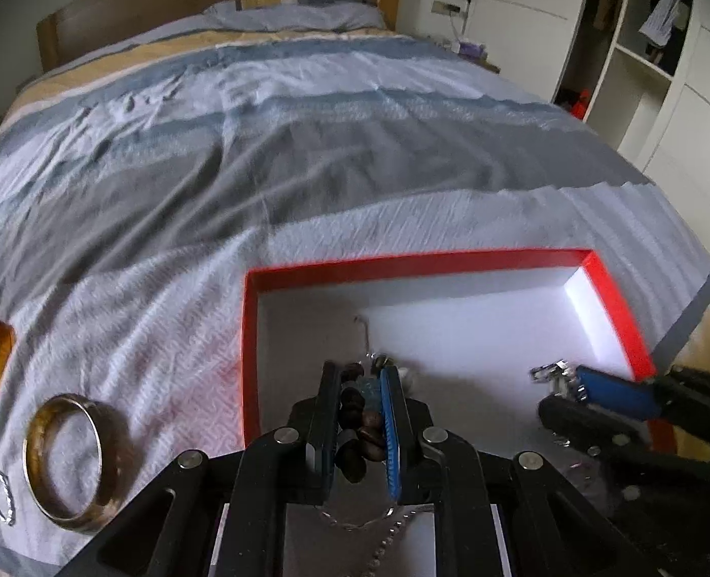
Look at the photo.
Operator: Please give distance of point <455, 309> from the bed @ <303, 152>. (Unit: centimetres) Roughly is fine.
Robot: ~19 centimetres
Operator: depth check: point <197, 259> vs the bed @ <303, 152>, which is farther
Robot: the bed @ <303, 152>
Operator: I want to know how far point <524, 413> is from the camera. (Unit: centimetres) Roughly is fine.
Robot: ~13 centimetres
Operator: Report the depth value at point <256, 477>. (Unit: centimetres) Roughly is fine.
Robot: ~6 centimetres
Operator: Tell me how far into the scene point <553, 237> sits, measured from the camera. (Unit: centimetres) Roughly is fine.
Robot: ~21 centimetres
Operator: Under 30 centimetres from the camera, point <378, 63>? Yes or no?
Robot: no
